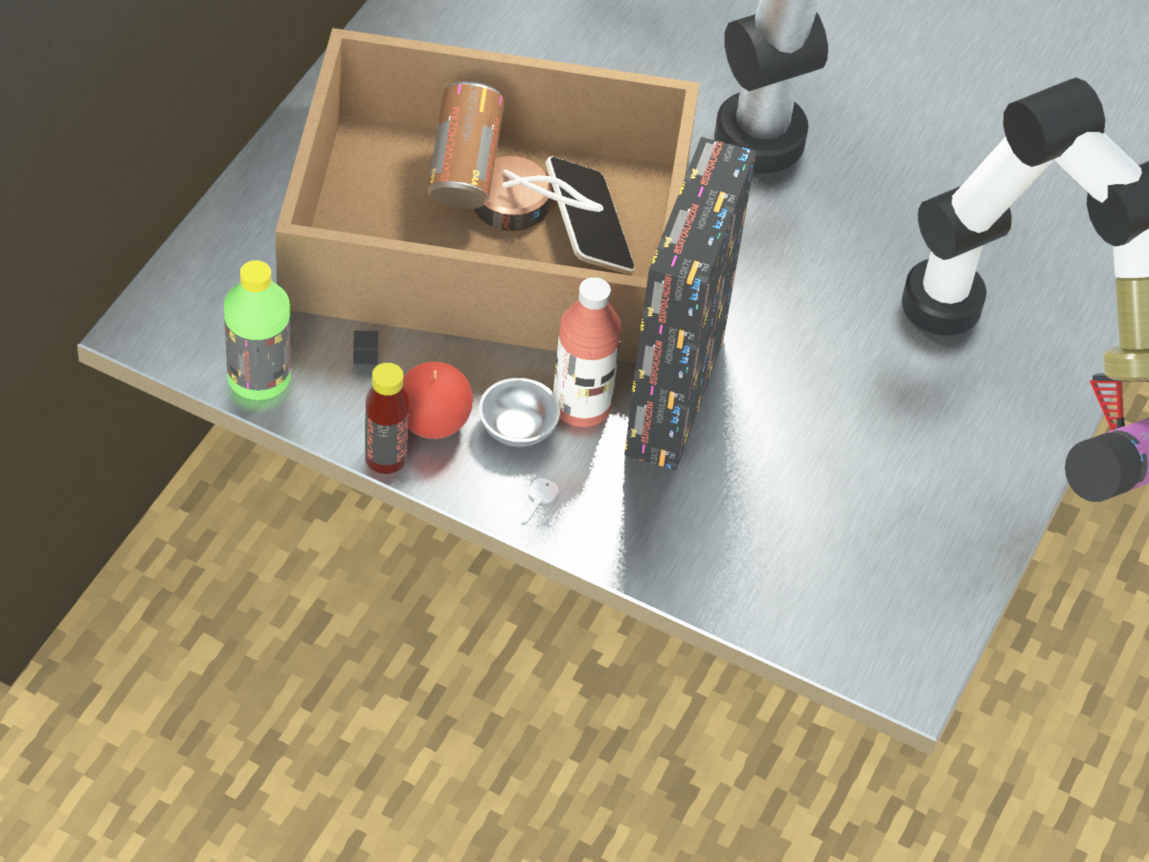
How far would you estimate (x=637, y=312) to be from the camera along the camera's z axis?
2.826 m

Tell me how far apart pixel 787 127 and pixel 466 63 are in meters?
0.364

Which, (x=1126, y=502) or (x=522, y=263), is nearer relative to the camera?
(x=522, y=263)

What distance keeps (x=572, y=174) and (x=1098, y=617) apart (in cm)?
109.2

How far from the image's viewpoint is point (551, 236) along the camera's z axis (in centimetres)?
298.6

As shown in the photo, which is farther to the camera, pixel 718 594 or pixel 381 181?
pixel 381 181

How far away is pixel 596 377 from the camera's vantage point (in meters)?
2.771

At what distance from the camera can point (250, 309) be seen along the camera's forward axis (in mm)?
2730

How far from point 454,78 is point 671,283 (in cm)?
52.9

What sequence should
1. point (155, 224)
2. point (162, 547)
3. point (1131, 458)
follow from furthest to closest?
1. point (162, 547)
2. point (155, 224)
3. point (1131, 458)

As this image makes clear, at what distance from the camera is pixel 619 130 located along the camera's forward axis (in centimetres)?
303.4

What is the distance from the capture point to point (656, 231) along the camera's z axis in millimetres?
3001

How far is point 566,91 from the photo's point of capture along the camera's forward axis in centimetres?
299.9

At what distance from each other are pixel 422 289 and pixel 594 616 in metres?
0.873

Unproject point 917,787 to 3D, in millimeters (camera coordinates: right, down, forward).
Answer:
(431, 447, 3482)

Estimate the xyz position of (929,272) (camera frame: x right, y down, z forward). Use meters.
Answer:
(0.372, -0.166, 2.911)

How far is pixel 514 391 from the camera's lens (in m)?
2.834
